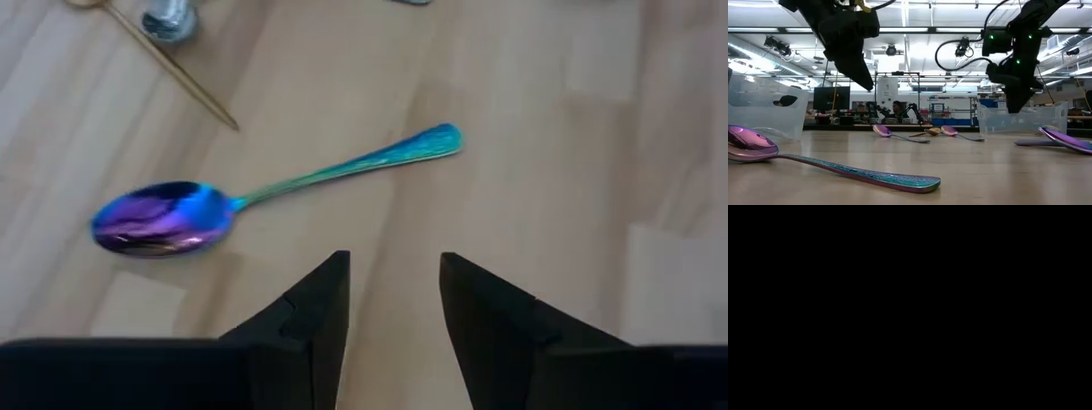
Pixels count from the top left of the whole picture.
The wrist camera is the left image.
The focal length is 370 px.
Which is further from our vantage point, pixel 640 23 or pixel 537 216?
pixel 640 23

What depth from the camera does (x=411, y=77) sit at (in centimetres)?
23.2

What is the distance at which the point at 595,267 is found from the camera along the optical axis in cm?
20.2

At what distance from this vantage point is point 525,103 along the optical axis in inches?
9.03

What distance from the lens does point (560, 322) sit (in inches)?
2.56

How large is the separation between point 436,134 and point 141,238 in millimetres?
167

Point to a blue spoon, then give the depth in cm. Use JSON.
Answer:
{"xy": [229, 207], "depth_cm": 20.1}

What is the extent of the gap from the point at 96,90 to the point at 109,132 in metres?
0.032

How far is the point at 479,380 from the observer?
79 mm

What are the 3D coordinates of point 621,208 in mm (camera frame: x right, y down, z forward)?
(148, 0, 212)

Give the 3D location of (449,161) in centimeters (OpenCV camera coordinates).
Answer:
(4.8, -2.8, 21.7)

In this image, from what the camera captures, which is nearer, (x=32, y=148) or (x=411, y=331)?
(x=411, y=331)

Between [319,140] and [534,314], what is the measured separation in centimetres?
17.3

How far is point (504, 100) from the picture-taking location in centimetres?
22.9

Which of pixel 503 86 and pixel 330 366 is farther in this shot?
pixel 503 86

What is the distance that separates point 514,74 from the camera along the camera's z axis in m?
0.235

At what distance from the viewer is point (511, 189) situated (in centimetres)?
21.3

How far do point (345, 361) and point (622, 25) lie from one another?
281mm
